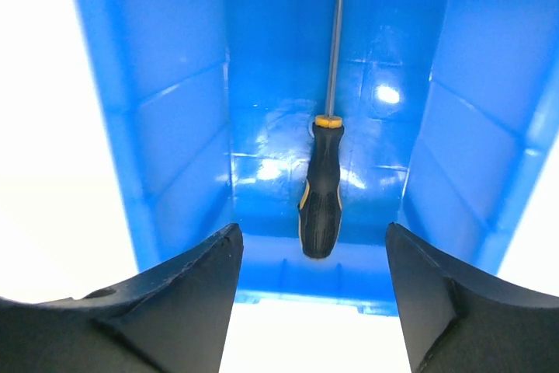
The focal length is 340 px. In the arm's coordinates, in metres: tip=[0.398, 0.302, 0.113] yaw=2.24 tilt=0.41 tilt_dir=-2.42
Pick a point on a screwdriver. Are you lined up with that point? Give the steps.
Screwdriver: at (321, 205)
Spot straight below the gripper: (319, 167)
Gap right in the picture ≈ 0.000 m
Gap up in the picture ≈ -0.026 m
Picture right, in the arm's axes = (cos(yaw), sin(yaw)) = (cos(2.24), sin(2.24)) = (-0.620, 0.784)
Picture up, in the arm's axes = (-sin(yaw), cos(yaw)) = (-0.784, -0.620)
Move = gap right * picture right + gap up * picture up = 0.000 * (-0.620, 0.784) + (-0.026) * (-0.784, -0.620) = (0.020, 0.016) m
Goal = tip + move = (0.398, 0.302) + (0.020, 0.016) = (0.418, 0.318) m
Distance to move = sqrt(0.020^2 + 0.016^2) = 0.026 m
Lined up (within 0.02 m)? 0.026 >= 0.02, so no
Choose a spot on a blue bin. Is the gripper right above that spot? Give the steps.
Blue bin: at (460, 69)
Spot straight below the gripper: (319, 167)
Gap right in the picture ≈ 0.071 m
Gap up in the picture ≈ 0.061 m
Picture right, in the arm's axes = (cos(yaw), sin(yaw)) = (cos(2.24), sin(2.24)) = (-0.620, 0.784)
Picture up, in the arm's axes = (-sin(yaw), cos(yaw)) = (-0.784, -0.620)
Move = gap right * picture right + gap up * picture up = 0.071 * (-0.620, 0.784) + 0.061 * (-0.784, -0.620) = (-0.092, 0.018) m
Goal = tip + move = (0.398, 0.302) + (-0.092, 0.018) = (0.306, 0.320) m
Distance to move = sqrt((-0.092)^2 + 0.018^2) = 0.094 m
Lined up (within 0.02 m)? 0.094 >= 0.02, so no
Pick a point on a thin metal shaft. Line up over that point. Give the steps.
Thin metal shaft: at (330, 104)
Spot straight below the gripper: (319, 167)
Gap right in the picture ≈ 0.007 m
Gap up in the picture ≈ 0.036 m
Picture right, in the arm's axes = (cos(yaw), sin(yaw)) = (cos(2.24), sin(2.24)) = (-0.620, 0.784)
Picture up, in the arm's axes = (-sin(yaw), cos(yaw)) = (-0.784, -0.620)
Move = gap right * picture right + gap up * picture up = 0.007 * (-0.620, 0.784) + 0.036 * (-0.784, -0.620) = (-0.033, -0.017) m
Goal = tip + move = (0.398, 0.302) + (-0.033, -0.017) = (0.365, 0.285) m
Distance to move = sqrt((-0.033)^2 + (-0.017)^2) = 0.037 m
Lined up to begin with (within 0.02 m)? 0.037 >= 0.02, so no
